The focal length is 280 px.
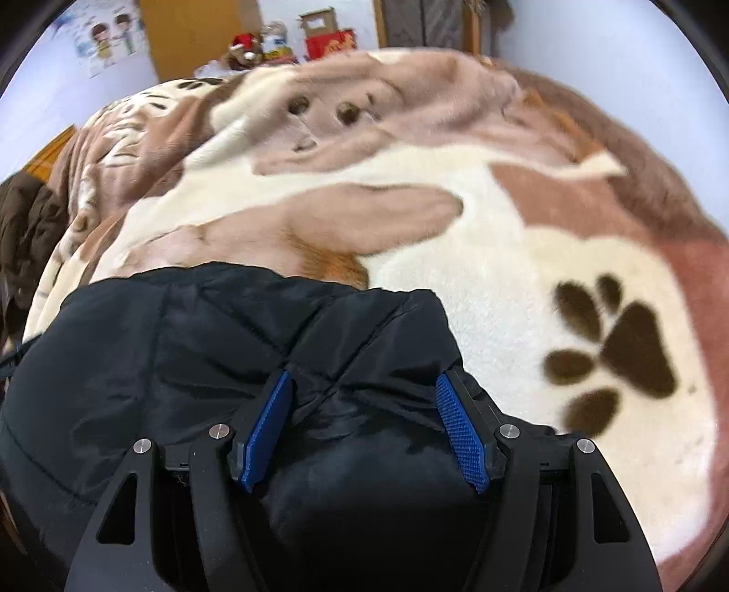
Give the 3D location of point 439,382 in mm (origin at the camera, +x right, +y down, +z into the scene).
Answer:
(32, 32, 110)

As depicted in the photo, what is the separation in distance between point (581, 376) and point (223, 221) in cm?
33.8

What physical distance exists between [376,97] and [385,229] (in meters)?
0.251

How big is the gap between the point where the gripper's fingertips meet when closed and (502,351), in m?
0.084

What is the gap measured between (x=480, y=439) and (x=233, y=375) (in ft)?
0.360

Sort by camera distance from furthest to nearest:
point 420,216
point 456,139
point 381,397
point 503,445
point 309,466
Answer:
point 456,139, point 420,216, point 381,397, point 309,466, point 503,445

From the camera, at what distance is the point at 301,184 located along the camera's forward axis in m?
0.281

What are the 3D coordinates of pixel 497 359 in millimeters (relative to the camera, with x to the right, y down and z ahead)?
(78, 31, 148)

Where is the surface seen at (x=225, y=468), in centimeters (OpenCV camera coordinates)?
(-3.8, 4.5, 6.2)

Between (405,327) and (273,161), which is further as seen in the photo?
(273,161)

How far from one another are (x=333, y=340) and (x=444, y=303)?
0.079 meters

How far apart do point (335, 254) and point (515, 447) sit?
0.566ft

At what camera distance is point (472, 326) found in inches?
6.27

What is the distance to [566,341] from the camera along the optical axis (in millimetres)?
141

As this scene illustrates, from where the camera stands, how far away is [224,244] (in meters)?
0.235

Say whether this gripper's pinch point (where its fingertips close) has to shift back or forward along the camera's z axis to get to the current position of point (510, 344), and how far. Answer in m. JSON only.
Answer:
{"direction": "forward", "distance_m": 0.021}

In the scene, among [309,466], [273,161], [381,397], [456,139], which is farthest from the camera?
[273,161]

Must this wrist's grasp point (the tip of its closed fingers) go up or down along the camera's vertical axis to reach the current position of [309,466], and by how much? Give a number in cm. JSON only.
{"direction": "down", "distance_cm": 2.6}

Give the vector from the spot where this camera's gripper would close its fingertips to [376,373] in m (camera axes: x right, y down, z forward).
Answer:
(0.004, -0.008, -0.013)

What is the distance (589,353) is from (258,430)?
7.26 inches

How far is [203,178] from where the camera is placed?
0.333 m

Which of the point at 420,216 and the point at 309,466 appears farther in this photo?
the point at 420,216

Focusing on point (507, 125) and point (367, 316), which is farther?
point (507, 125)

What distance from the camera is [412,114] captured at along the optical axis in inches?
12.20

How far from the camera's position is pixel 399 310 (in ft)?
0.425

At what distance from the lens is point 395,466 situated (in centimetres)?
9.4

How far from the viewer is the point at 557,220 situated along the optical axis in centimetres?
18.8
